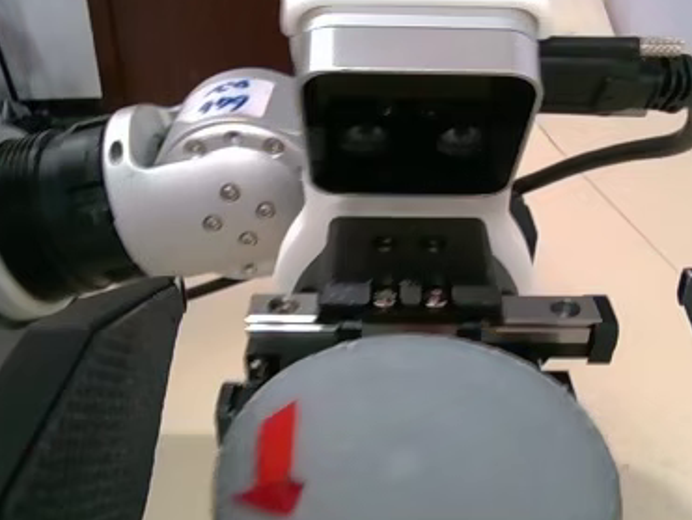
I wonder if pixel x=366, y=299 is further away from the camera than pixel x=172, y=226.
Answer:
no
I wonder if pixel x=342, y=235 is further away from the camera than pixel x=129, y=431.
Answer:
yes
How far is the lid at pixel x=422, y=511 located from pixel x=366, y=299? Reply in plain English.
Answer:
Roughly 0.068 m.
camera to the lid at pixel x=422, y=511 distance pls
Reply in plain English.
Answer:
Approximately 0.075 m.
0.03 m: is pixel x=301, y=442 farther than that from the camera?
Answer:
yes
